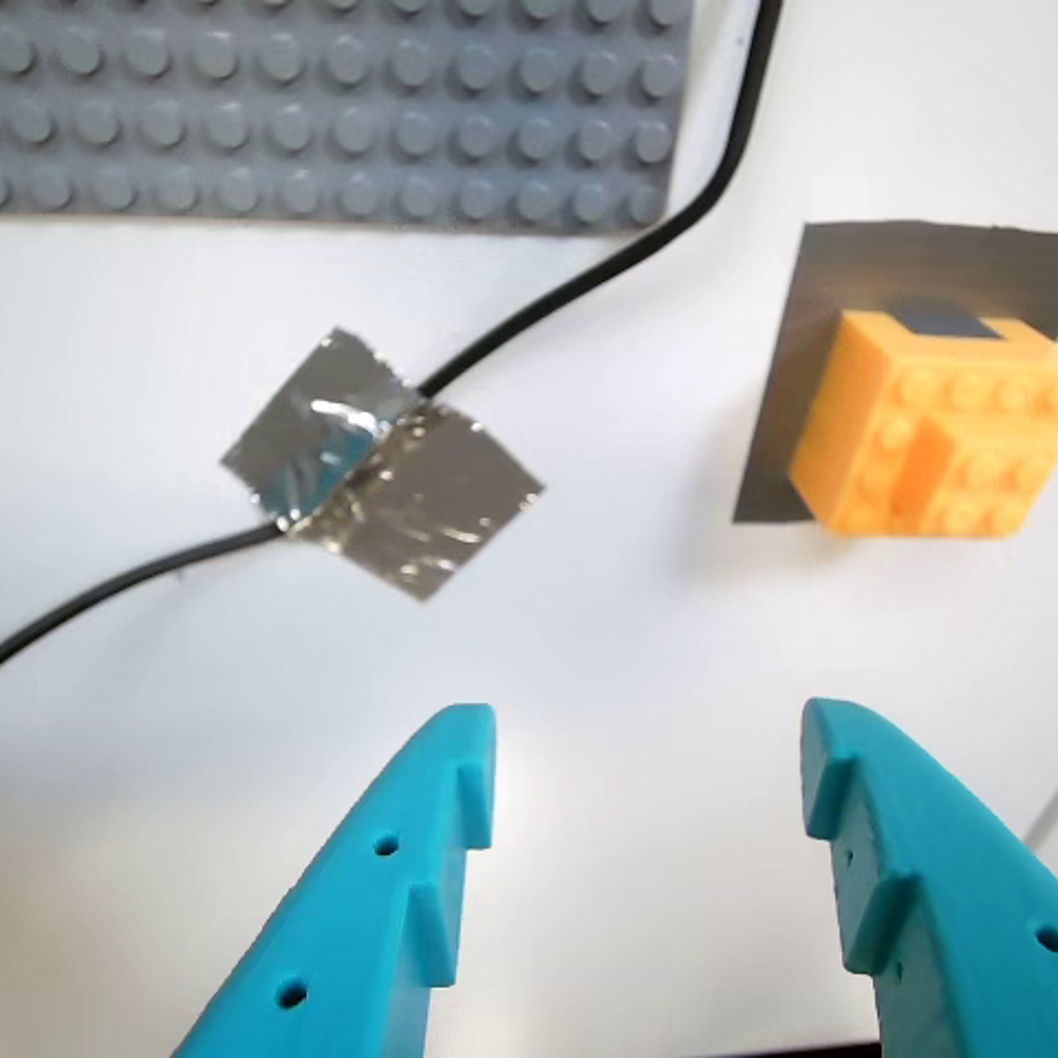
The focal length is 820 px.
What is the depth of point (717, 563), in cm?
15.6
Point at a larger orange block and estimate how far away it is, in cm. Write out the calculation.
Location: (931, 439)
Endpoints: (935, 534), (945, 338)
Size in pixels = √((945 - 935)² + (534 - 338)²) = 196 px
Physical size ≈ 2.7 cm
Distance = focal length · physical size / size in pixels = 820 · 2.7 / 196 = 11.3 cm
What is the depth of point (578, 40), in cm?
10.0
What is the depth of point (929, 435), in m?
0.116
